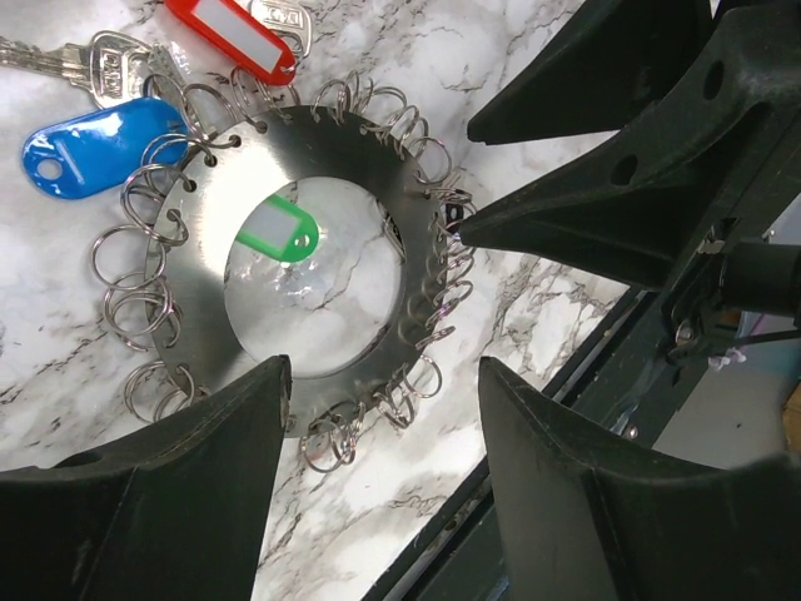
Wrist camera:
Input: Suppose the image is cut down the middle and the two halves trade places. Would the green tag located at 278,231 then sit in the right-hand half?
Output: yes
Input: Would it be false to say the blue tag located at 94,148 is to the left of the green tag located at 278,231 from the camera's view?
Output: no
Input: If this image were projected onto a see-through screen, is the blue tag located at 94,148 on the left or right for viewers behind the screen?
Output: right
